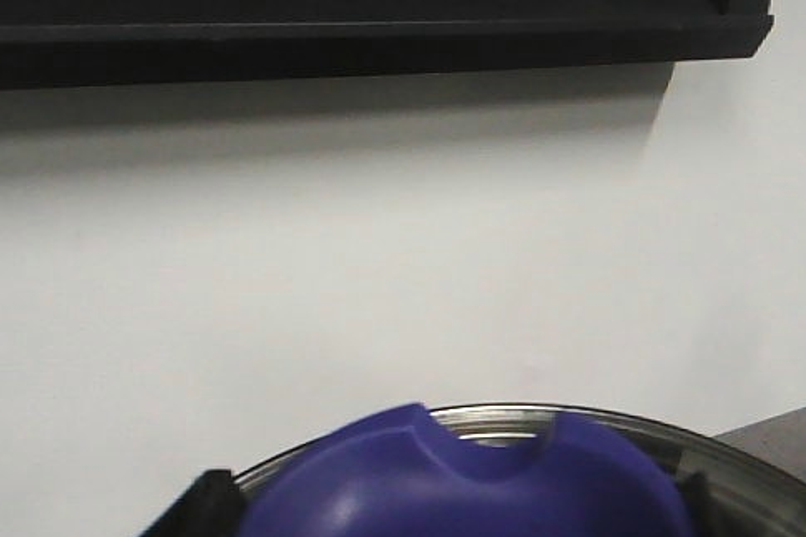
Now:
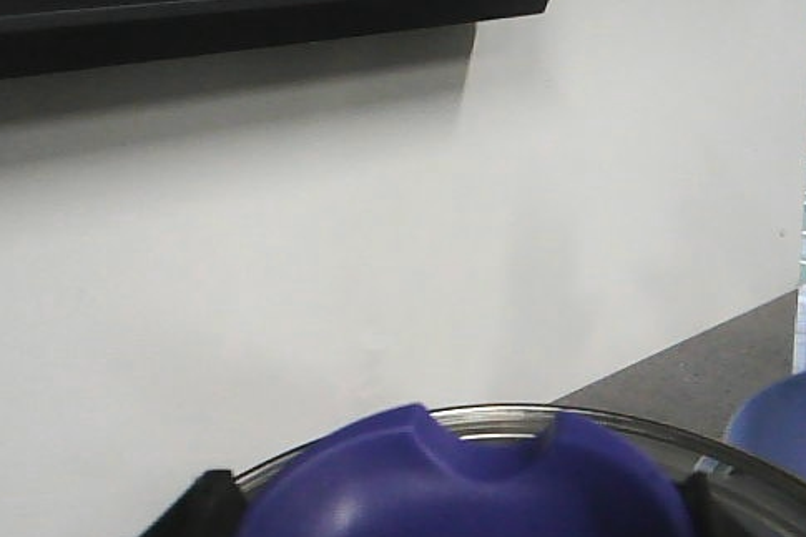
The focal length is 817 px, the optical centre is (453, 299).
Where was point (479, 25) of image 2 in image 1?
[677, 65]
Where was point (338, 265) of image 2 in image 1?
[513, 281]
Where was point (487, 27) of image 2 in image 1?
[686, 67]
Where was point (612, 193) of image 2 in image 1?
[781, 241]
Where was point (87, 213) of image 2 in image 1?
[307, 208]
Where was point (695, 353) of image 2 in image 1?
out of view
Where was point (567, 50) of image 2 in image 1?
[758, 95]
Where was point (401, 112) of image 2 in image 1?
[592, 141]
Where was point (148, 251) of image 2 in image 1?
[352, 249]
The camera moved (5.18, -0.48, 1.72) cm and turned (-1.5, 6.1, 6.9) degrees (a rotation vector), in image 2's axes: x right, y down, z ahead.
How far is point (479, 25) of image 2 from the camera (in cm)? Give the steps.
Same point in image 1: (677, 65)
Lens distortion: small
Corrected for the turn = (677, 65) rotated by (1.5, -6.1, -6.9) degrees = (557, 27)
Disparity in x = 557 − 479 = 78 px
Pixels from centre = 557 − 453 = 104 px
Depth = (focal length × move right − pixels from centre × move ahead) ÷ disparity = (817 × 5.18 − 104 × 1.72) ÷ 78 = (4232.06 − 178.88) ÷ 78 = 4053.18 ÷ 78 = 52.0 cm
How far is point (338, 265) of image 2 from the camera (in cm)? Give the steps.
Same point in image 1: (513, 281)
Lens distortion: small
Corrected for the turn = (513, 281) rotated by (1.5, -6.1, -6.9) degrees = (422, 258)
Disparity in x = 422 − 338 = 84 px
Pixels from centre = 422 − 453 = -31 px
Depth = (focal length × move right − pixels from centre × move ahead) ÷ disparity = (817 × 5.18 − (-31) × 1.72) ÷ 84 = (4232.06 − (-53.32)) ÷ 84 = 4285.38 ÷ 84 = 51.0 cm
